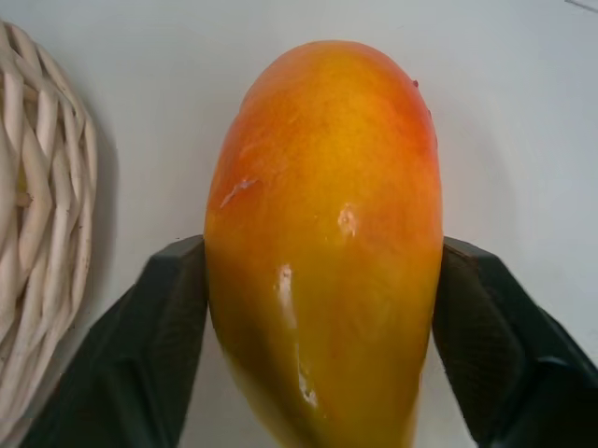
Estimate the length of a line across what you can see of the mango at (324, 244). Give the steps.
Real span ≈ 5.0 cm
Edge pixels: (206, 244), (441, 244)
Span in the image = 441 − 206 = 235 px
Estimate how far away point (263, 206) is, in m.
0.071
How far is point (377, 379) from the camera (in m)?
0.066
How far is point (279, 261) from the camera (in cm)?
6.7
